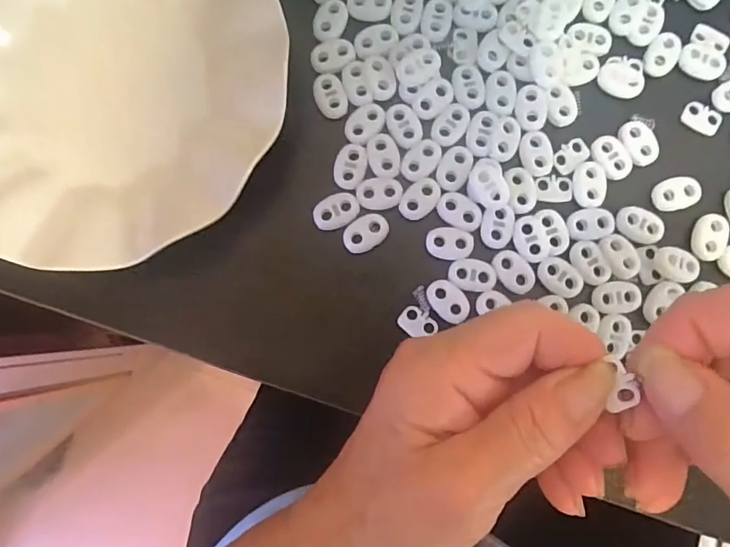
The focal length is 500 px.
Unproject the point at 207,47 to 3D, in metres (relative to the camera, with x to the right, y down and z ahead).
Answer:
(-0.077, -0.111, 0.249)

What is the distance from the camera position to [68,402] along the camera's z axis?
79.0 cm

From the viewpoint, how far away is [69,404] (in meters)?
0.799

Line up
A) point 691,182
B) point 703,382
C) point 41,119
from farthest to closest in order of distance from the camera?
point 41,119 > point 691,182 > point 703,382

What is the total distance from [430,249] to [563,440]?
11.2 centimetres

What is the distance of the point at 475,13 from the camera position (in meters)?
0.247

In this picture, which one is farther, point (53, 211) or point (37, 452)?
point (37, 452)

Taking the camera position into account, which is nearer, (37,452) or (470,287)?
(470,287)

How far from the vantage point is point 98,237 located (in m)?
0.235

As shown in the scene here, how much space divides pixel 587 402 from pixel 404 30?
0.196m

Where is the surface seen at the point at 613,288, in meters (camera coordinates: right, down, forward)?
(0.117, 0.007, 0.229)

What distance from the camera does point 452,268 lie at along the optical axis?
237 millimetres

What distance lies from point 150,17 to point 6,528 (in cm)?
115.5

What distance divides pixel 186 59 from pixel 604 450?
253 mm

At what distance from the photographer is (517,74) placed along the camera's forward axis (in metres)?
0.245

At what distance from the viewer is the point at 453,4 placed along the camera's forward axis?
9.82 inches

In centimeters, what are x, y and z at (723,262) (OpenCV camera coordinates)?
(17.1, -0.5, 22.9)

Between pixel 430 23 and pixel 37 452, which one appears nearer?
pixel 430 23

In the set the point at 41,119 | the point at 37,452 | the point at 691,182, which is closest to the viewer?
the point at 691,182

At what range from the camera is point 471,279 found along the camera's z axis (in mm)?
234

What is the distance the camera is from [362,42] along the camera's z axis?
9.84 inches

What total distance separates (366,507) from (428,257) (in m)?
0.121

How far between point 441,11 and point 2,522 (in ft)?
4.051
